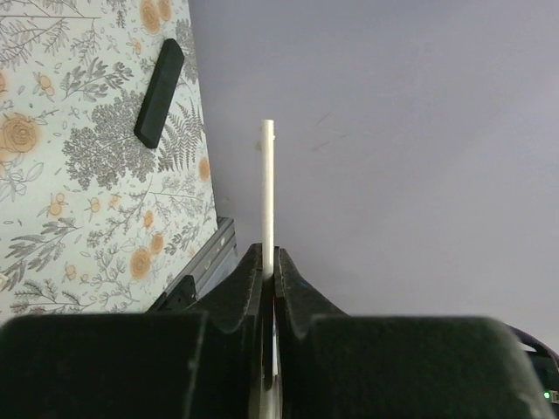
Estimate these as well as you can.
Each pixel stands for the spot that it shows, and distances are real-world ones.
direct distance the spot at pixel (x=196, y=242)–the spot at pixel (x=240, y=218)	15.2 centimeters.
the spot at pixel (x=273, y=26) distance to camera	53.5 centimeters.
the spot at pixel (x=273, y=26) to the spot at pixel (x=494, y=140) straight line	38.6 centimeters.
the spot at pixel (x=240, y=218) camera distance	70.0 centimeters.
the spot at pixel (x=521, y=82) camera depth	48.4 centimeters.
